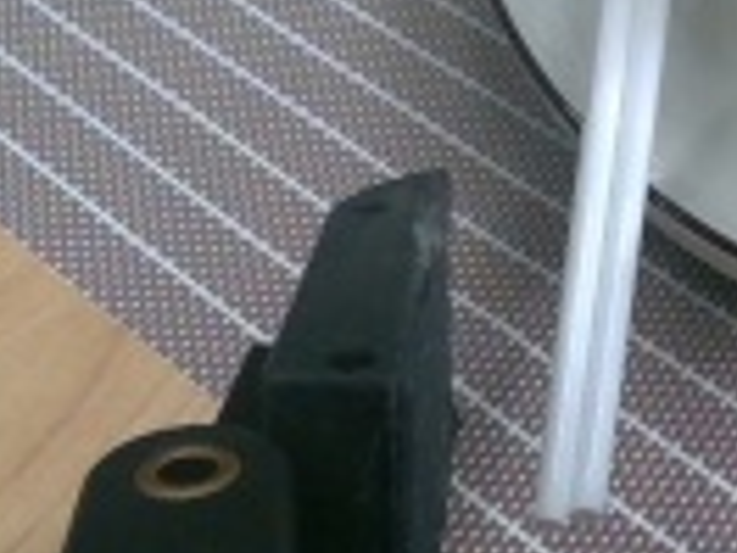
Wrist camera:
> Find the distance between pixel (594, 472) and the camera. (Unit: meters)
0.140
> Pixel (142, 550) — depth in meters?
0.067
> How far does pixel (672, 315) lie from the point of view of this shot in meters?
0.194
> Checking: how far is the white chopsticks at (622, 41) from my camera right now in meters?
0.175
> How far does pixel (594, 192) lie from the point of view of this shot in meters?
0.160
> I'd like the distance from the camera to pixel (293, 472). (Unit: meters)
0.078
